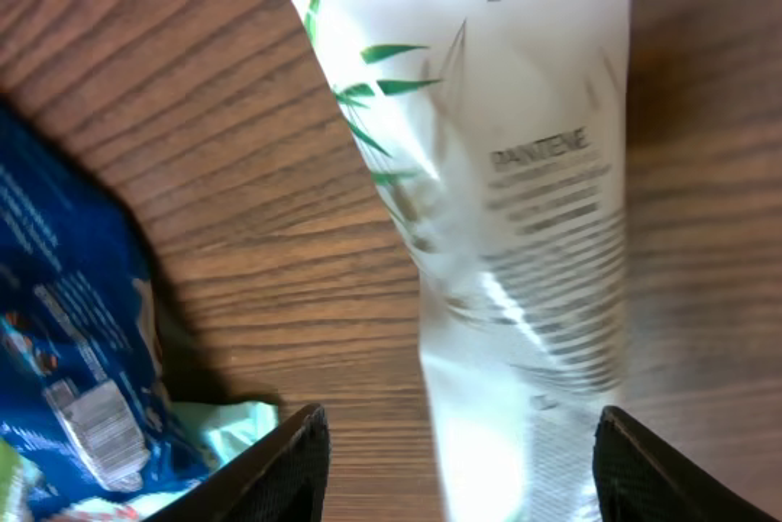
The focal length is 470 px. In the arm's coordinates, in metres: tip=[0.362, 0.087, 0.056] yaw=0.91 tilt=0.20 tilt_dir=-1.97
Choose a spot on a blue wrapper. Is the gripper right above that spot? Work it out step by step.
Blue wrapper: at (89, 422)
Going straight down, the gripper lands at: (480, 343)
Gap right in the image ≈ -0.125 m
Gap up in the image ≈ -0.041 m
Image right, in the arm's axes = (cos(yaw), sin(yaw)) = (cos(0.91), sin(0.91)) = (0.614, 0.790)
Image up, in the arm's axes = (-sin(yaw), cos(yaw)) = (-0.790, 0.614)
Move = gap right × image right + gap up × image up = -0.125 × (0.614, 0.790) + (-0.041) × (-0.790, 0.614) = (-0.044, -0.124) m
New position = tip + move = (0.362, 0.087) + (-0.044, -0.124) = (0.318, -0.037) m
Length of the move = √((-0.044)² + (-0.124)²) = 0.132 m
Lined up (within 0.02 m)? 0.132 ≥ 0.02, so no
